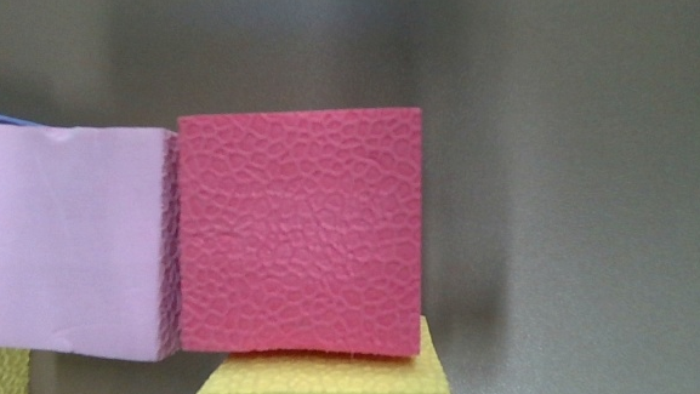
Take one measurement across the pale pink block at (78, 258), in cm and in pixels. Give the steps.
Real size ~ 5.3 cm
Edges: (78, 127), (78, 353)
Size in the image = 353 - 127 = 226 px
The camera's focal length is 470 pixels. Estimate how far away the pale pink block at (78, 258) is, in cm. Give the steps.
Distance from the camera = focal length * real size / size in the image = 470 * 5.3 / 226 = 11.0 cm
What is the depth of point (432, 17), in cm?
16.6
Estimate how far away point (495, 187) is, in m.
0.165
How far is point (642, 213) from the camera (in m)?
0.161
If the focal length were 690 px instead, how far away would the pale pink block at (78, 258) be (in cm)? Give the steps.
Distance from the camera = focal length * real size / size in the image = 690 * 5.3 / 226 = 16.2 cm
